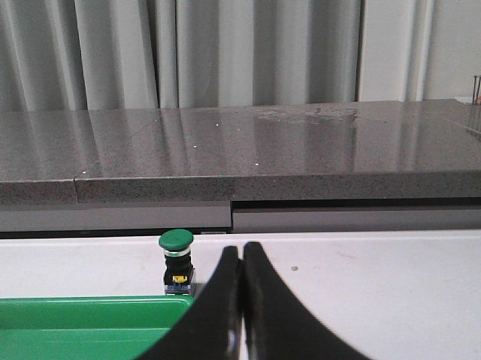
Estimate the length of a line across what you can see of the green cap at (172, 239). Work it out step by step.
Actual size ≈ 3.7 cm
Endpoints: (159, 239), (192, 239)
Size in the image = 192 − 159 = 33 px
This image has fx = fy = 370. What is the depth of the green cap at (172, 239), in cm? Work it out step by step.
Depth = focal length × actual size ÷ size in the image = 370 × 3.7 ÷ 33 = 41.5 cm
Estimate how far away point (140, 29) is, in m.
1.068
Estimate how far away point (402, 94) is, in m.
1.099
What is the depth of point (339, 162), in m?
0.574
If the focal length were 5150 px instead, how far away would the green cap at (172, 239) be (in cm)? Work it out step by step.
Depth = focal length × actual size ÷ size in the image = 5150 × 3.7 ÷ 33 = 577.4 cm
